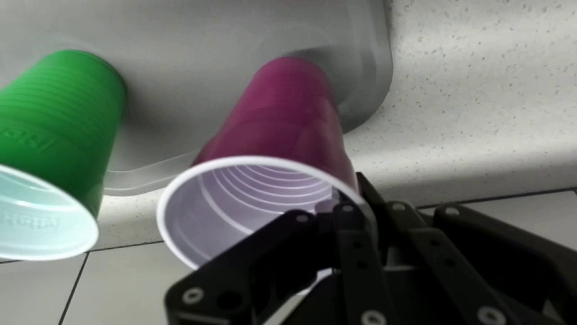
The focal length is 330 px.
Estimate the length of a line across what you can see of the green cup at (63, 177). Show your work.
Physical span: about 13.6 cm
Edge pixels: (63, 50), (63, 257)
Span in the image = 257 - 50 = 207 px
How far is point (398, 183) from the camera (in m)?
0.366
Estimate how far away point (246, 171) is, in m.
0.203
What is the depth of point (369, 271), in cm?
8.4
